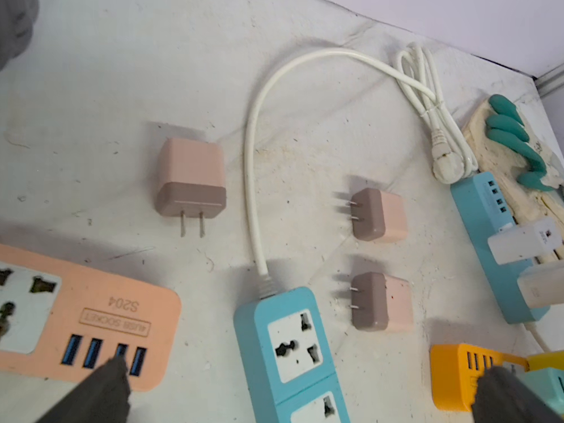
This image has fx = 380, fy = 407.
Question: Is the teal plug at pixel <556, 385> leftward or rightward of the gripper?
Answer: Right

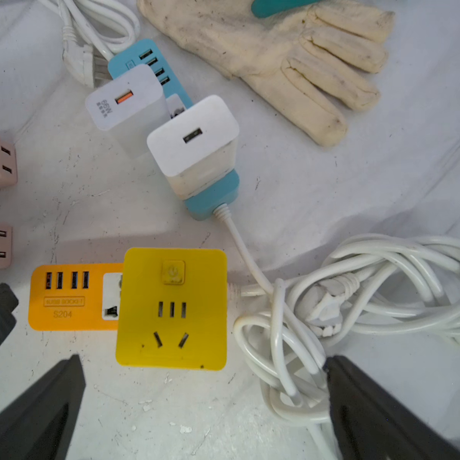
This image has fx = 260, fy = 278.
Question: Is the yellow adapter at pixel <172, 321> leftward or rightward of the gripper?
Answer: Left

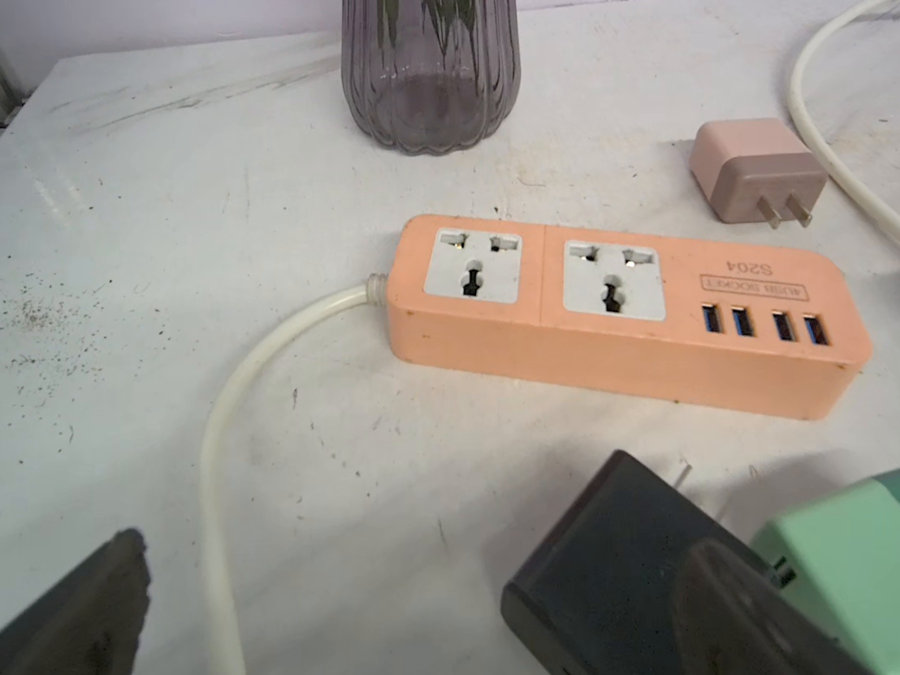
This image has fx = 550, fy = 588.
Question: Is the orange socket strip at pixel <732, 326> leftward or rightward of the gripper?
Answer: Right

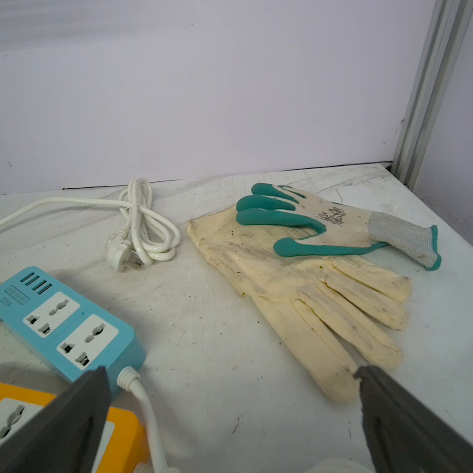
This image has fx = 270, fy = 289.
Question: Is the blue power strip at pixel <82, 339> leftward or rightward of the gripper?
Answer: Left

